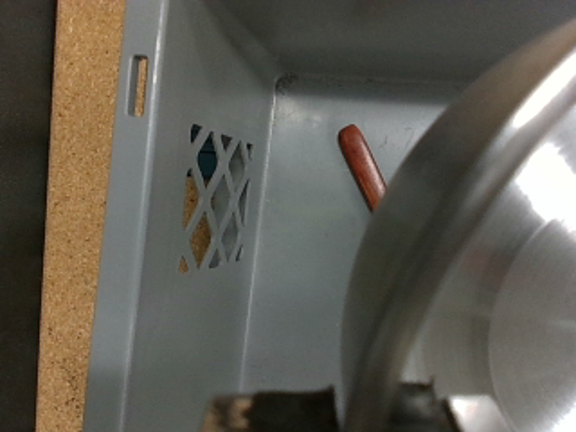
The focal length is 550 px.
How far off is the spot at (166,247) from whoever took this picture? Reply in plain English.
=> The distance between the camera and the spot at (166,247) comes out to 201 millimetres.
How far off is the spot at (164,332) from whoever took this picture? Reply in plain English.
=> The spot at (164,332) has a depth from the camera of 209 millimetres.
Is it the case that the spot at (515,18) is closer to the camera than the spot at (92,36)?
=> Yes
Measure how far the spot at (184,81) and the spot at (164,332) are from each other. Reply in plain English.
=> The distance from the spot at (184,81) to the spot at (164,332) is 94 millimetres.
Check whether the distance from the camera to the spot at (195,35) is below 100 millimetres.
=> No
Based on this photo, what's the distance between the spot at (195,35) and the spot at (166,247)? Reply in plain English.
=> Measured point to point, the spot at (195,35) and the spot at (166,247) are 79 millimetres apart.
